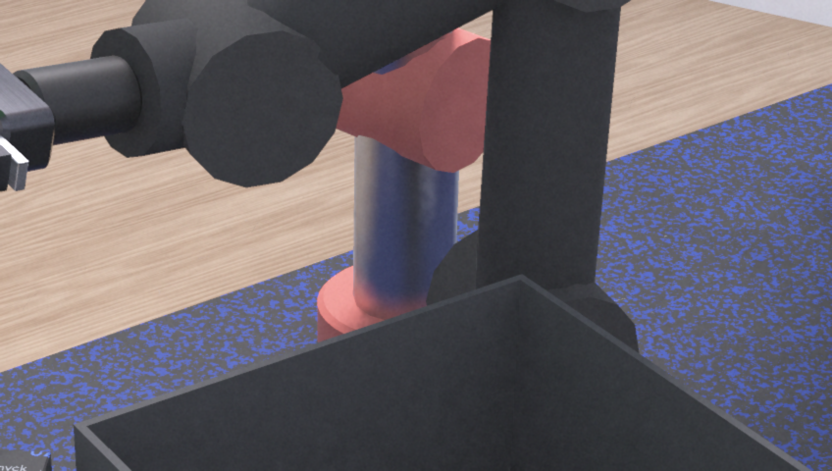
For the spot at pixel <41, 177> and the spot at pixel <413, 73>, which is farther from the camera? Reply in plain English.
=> The spot at pixel <41, 177>.
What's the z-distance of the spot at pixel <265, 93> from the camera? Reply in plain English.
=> 1.14 m from the camera.
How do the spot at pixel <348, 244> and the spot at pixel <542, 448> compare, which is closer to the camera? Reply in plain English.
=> It looks like the spot at pixel <542, 448> is nearer.
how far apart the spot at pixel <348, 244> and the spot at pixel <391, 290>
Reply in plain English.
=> ~1.57 m
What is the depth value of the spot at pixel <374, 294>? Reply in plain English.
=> I'd say 1.45 m.
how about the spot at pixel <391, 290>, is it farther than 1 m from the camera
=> Yes.
